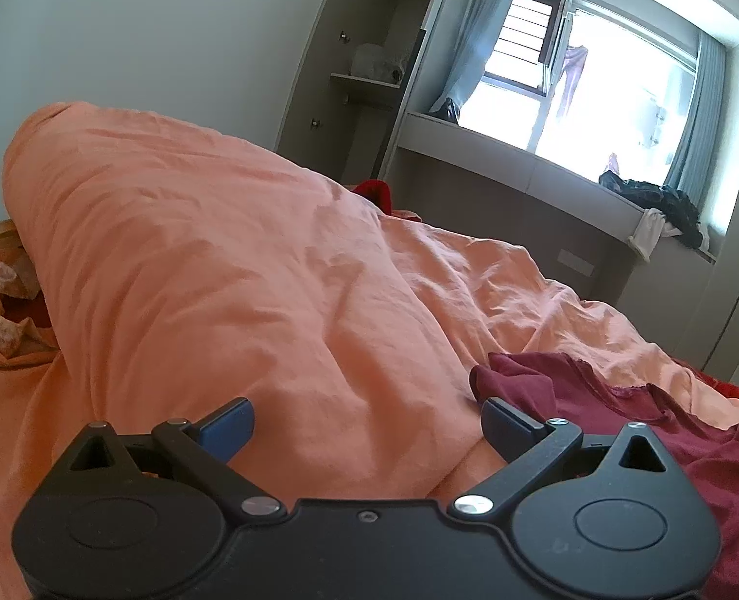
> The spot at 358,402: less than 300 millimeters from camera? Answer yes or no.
Yes.
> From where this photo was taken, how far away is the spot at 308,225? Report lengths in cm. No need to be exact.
53 centimeters.
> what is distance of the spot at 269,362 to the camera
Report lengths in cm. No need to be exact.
18 centimeters.
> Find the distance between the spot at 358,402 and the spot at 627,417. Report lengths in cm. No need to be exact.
34 centimeters.
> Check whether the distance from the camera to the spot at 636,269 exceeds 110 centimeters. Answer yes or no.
Yes.
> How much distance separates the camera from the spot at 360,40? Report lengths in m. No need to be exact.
1.85 meters.
